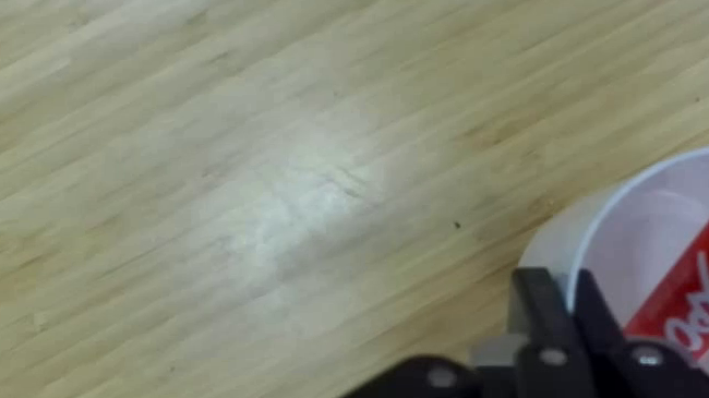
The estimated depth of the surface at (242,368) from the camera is 278 millimetres.
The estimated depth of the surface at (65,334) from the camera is 281 millimetres.
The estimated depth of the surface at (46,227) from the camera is 283 millimetres.
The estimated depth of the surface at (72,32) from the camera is 284 millimetres.
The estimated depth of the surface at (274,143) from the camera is 279 millimetres.
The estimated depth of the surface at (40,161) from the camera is 283 millimetres.
